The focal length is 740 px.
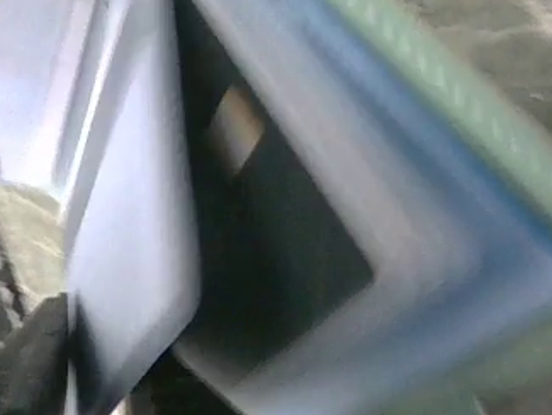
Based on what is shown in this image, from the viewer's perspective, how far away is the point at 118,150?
117 millimetres

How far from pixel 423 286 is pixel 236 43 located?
0.140 feet

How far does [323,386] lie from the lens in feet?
0.416

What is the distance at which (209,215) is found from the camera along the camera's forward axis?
12.3cm

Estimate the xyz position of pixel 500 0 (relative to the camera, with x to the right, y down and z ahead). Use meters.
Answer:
(0.029, -0.027, 0.106)

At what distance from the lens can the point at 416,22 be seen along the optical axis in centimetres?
11.4

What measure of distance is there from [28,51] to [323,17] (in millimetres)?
56

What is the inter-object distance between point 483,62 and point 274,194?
34 millimetres

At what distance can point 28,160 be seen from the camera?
0.155m

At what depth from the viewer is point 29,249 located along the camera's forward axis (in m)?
0.207

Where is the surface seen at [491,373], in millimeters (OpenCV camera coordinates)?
(33, 26, 124)

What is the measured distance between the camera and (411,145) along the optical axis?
10.8 cm

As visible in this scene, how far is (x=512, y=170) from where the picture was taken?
0.359 ft

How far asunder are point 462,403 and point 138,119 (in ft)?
0.233

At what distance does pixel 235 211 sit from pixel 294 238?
0.012 m

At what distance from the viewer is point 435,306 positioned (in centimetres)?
11.0

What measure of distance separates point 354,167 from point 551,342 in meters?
0.041

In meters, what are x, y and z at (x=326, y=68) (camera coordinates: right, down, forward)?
(0.007, -0.020, 0.109)
